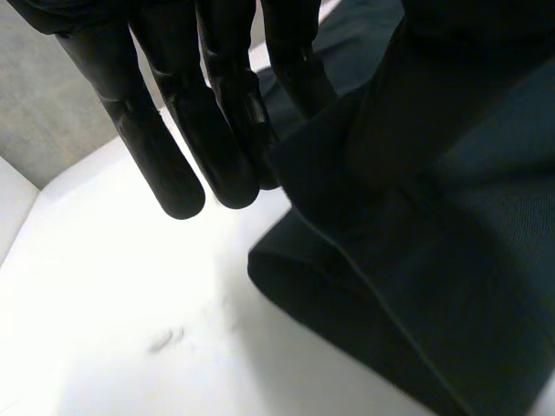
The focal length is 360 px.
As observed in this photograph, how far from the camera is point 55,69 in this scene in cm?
62.1

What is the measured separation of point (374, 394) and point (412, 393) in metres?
0.01

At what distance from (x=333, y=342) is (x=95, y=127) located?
673 millimetres

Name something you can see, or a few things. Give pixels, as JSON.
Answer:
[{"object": "shorts", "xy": [421, 262]}]

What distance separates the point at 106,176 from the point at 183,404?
1.453ft

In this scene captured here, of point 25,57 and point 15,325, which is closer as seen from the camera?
point 15,325

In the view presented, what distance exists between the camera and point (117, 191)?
0.47m

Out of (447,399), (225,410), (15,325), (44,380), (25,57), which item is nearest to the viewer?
(447,399)

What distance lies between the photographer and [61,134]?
0.67 m

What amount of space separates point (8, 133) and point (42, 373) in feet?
1.84

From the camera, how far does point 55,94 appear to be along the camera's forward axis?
0.64m

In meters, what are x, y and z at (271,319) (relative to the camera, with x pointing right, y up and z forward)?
(-0.003, -0.062, 0.199)

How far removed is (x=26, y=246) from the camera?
48.1 centimetres

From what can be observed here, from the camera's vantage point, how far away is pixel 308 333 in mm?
182

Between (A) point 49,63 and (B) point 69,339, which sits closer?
(B) point 69,339

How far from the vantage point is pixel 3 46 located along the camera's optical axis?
58.4 centimetres

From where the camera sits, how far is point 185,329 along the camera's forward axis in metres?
0.22

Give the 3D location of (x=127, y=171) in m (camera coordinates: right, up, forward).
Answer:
(-0.215, 0.052, 0.512)
